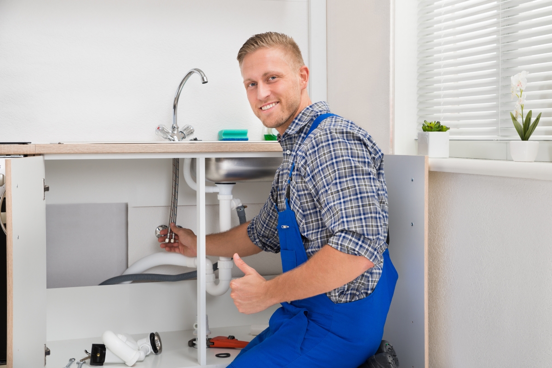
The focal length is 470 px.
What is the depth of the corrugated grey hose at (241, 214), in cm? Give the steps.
Edges: (240, 205), (245, 222)
Real span ≈ 7.6 cm
Span in pixels = √((245 − 240)² + (222 − 205)²) = 18 px
Depth = focal length × real span / span in pixels = 470 × 7.6 / 18 = 198.4 cm
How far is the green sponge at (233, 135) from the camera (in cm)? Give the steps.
Edges: (218, 135), (247, 135)
Real span ≈ 12.9 cm
Span in pixels = 247 − 218 = 29 px
Depth = focal length × real span / span in pixels = 470 × 12.9 / 29 = 209.1 cm
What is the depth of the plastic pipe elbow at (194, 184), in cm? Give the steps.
Edges: (184, 158), (215, 192)
Real span ≈ 19.5 cm
Span in pixels = √((215 − 184)² + (192 − 158)²) = 46 px
Depth = focal length × real span / span in pixels = 470 × 19.5 / 46 = 199.2 cm
